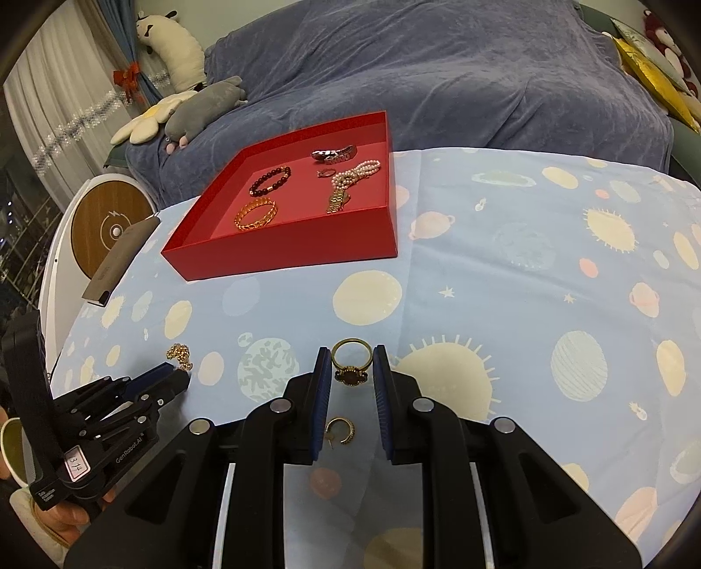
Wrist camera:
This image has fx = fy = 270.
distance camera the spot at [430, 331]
167 mm
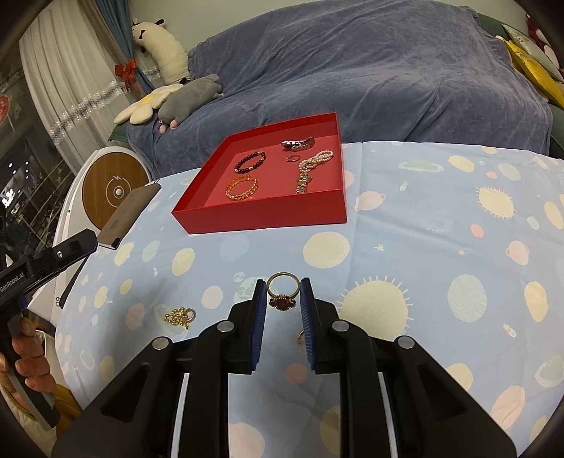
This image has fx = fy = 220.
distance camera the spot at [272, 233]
269 mm
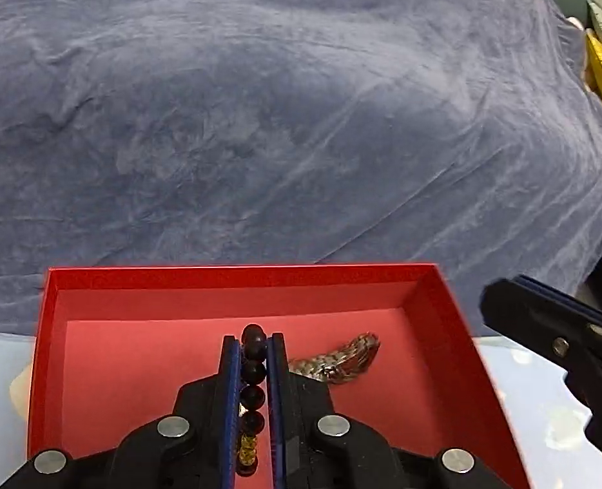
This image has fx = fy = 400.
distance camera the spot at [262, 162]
594 mm
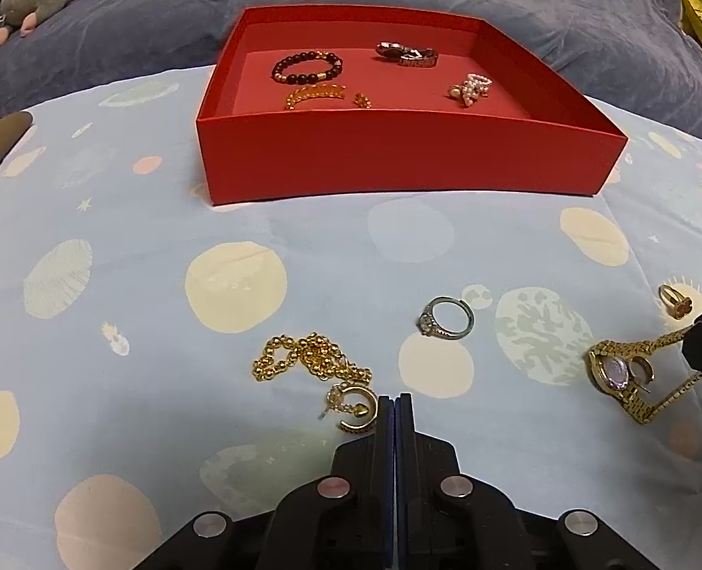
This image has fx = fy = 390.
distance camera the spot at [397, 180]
200 mm
